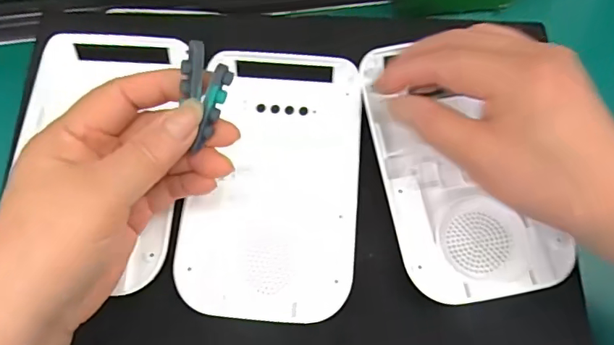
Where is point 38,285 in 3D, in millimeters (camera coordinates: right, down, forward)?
(-105, 44, 194)

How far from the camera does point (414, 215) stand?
0.925 ft

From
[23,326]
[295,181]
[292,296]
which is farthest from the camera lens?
[295,181]

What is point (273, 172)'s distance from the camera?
0.981 feet

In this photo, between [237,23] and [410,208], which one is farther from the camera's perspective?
[237,23]

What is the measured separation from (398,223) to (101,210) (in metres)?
0.156

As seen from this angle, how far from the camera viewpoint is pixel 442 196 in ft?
0.973

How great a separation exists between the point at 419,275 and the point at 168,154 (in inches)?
5.82

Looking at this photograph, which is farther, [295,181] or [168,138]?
[295,181]

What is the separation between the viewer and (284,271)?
27.6 centimetres

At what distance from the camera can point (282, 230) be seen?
0.931 ft

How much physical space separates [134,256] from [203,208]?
45mm

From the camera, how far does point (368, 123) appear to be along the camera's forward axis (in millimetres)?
299

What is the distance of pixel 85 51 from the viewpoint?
1.062ft

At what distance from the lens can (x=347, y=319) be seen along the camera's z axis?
0.922 ft

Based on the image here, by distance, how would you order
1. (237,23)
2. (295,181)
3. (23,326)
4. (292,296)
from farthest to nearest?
(237,23) > (295,181) > (292,296) > (23,326)

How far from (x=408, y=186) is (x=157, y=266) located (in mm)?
148

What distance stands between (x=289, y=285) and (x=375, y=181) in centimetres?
7.6

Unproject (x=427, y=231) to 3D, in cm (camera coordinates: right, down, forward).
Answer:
(6.8, 3.3, 28.1)

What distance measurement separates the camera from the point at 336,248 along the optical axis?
276mm

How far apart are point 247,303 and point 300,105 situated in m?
0.127

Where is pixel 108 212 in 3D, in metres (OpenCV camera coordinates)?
(-0.081, 0.016, 0.202)
